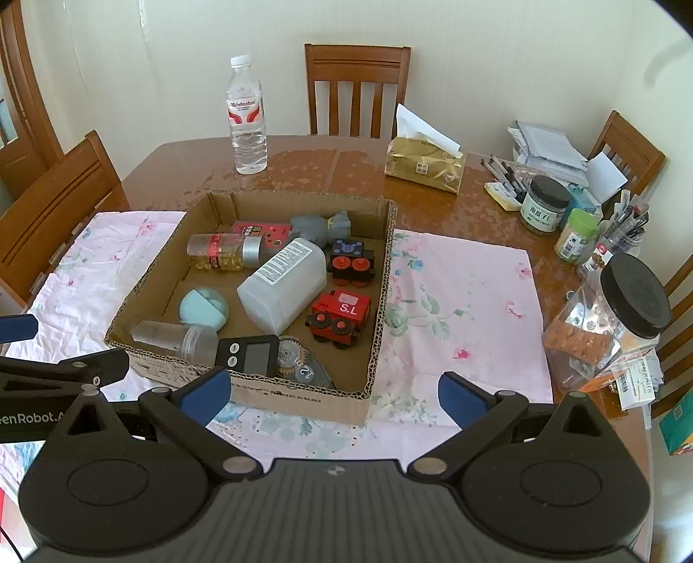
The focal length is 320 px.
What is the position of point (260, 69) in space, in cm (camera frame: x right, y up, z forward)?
(-30.2, 91.2, 102.8)

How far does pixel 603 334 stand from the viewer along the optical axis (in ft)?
0.834

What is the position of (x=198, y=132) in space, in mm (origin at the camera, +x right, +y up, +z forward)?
(-643, 772, 1274)

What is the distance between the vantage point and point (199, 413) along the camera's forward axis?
10.1 centimetres

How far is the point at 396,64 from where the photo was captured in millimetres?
921

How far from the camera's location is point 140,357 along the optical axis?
244mm

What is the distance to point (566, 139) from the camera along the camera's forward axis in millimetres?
934

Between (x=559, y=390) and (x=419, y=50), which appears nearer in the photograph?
(x=559, y=390)

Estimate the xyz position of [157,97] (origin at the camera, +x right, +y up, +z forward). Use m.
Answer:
(-0.834, 0.932, 1.120)

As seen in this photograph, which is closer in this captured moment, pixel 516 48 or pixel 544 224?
pixel 544 224

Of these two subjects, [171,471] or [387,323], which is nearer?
[171,471]

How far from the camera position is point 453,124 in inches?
43.90

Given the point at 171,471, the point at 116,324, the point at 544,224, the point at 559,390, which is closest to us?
the point at 171,471

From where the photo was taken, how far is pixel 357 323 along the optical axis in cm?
29.6

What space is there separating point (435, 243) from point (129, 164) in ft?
5.828

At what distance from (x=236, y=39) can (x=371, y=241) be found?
115.9 cm

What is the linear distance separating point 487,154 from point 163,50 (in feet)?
4.897

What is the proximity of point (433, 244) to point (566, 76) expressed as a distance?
118.4cm

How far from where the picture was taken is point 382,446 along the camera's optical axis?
267 millimetres

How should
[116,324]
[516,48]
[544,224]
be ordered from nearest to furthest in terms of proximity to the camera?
[116,324], [544,224], [516,48]

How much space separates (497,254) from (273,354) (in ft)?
1.075

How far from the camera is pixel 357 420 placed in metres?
0.263

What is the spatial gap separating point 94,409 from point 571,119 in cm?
158.4
